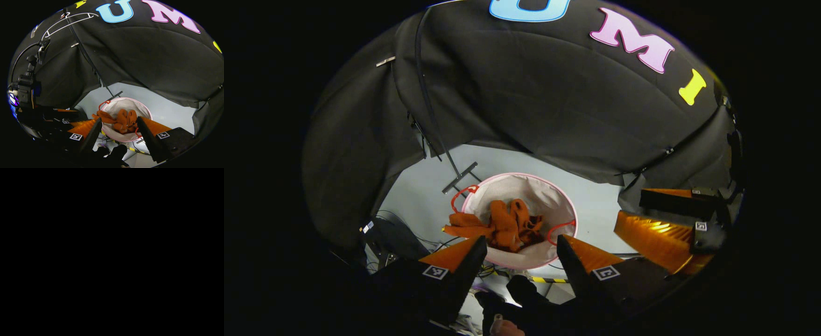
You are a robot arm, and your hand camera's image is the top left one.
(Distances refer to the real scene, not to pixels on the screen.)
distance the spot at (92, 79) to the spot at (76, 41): 73.9 centimetres
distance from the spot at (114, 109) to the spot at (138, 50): 60.5 centimetres
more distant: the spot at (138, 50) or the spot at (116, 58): The spot at (116, 58)
